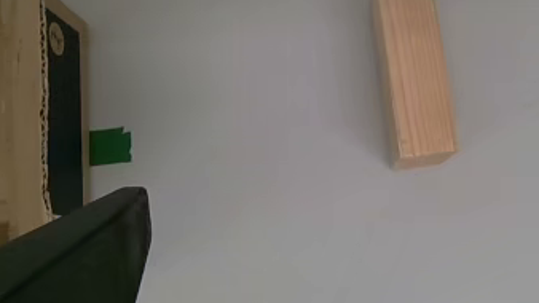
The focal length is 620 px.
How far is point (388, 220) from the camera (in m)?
0.43
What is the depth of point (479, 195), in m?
0.43
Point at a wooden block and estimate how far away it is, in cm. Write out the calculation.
Position in the image: (413, 67)
Endpoints: (382, 70), (445, 62)
Size in pixels = √((445 - 382)² + (70 - 62)²) = 64 px
Actual size ≈ 4.0 cm
Distance = focal length × actual size / size in pixels = 620 × 4.0 / 64 = 38.8 cm
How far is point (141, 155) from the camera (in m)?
0.44
